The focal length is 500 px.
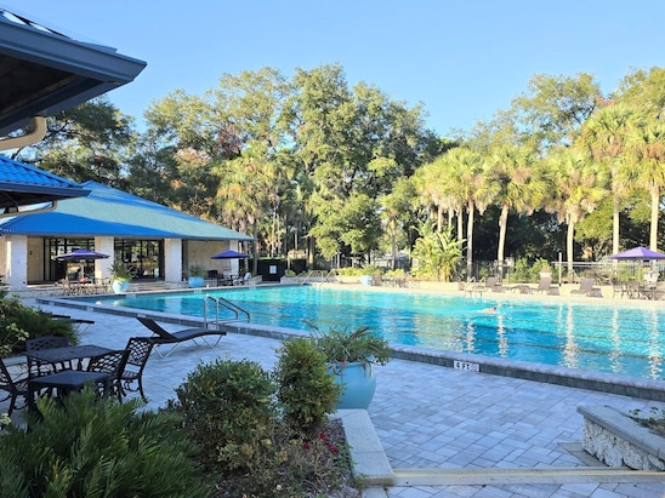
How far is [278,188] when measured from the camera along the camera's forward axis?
116 ft

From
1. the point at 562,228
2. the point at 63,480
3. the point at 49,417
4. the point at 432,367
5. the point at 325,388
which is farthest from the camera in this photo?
the point at 562,228

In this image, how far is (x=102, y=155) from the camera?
36164 mm

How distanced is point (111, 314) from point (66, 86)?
15.1 metres

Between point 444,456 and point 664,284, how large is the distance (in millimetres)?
21379

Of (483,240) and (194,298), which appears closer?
(194,298)

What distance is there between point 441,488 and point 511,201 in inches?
1063

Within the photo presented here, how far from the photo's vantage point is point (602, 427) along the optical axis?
4.74 m

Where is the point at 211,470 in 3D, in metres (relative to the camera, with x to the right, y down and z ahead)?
(-0.85, 1.57, 3.51)

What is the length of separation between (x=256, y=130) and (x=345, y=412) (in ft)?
129

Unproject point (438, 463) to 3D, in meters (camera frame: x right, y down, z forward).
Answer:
(0.97, 1.96, 4.59)

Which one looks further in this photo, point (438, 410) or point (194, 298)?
point (194, 298)

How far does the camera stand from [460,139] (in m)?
43.6

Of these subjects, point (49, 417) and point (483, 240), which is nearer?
point (49, 417)

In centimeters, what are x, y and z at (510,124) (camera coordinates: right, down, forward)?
(1504, -1059, 4299)

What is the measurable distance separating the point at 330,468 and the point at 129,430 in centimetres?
161

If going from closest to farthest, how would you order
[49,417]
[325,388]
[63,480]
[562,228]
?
[63,480] < [49,417] < [325,388] < [562,228]

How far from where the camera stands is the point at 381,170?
36.6 metres

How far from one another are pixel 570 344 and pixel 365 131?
2911 centimetres

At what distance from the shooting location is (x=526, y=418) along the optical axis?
5899mm

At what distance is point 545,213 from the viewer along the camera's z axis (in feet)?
126

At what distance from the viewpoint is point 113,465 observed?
2347 millimetres

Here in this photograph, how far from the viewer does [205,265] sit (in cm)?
3390
